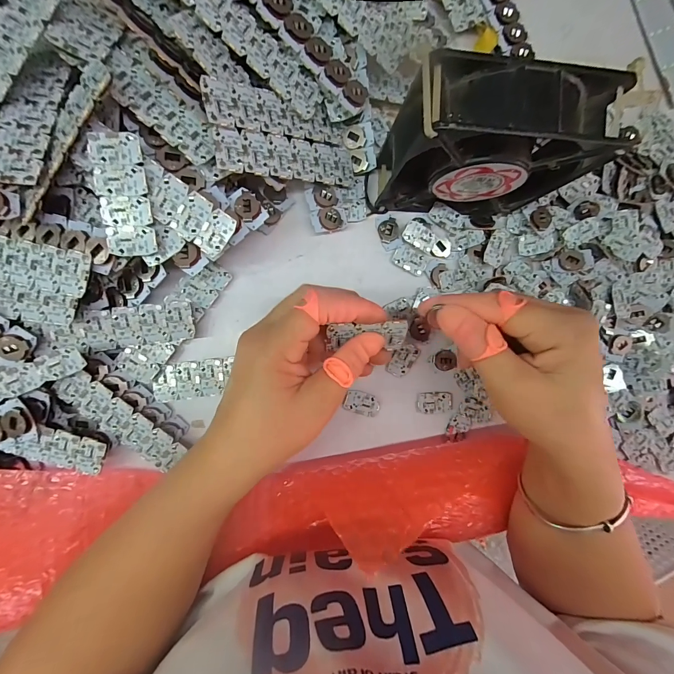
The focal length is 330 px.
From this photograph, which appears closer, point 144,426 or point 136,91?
point 136,91

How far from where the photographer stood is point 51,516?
0.775 ft

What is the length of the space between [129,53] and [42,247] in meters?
0.139

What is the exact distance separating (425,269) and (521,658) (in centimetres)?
25.2

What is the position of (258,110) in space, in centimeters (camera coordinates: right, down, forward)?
(-5.4, -15.5, 22.4)

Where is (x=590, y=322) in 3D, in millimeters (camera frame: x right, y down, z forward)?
(133, -7, 171)

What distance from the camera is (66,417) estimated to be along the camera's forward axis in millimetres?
247

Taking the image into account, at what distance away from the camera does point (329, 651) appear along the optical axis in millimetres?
160

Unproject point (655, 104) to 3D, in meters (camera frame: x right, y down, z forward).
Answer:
(0.297, -0.217, 0.304)

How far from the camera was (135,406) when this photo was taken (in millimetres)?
249

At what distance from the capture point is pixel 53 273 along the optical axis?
215mm

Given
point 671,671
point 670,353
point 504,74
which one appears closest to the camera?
point 504,74

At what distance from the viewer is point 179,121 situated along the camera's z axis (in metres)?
0.215

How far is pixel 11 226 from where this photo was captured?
8.60 inches

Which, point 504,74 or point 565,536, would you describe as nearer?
point 504,74

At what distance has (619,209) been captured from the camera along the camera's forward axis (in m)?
0.287

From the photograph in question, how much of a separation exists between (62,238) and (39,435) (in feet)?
0.453

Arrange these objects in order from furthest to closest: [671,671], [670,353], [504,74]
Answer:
[670,353], [671,671], [504,74]

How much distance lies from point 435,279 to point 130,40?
273mm

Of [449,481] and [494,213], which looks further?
[494,213]

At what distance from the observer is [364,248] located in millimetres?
278

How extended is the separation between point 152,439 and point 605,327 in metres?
0.392

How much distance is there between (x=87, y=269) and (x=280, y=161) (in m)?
0.149
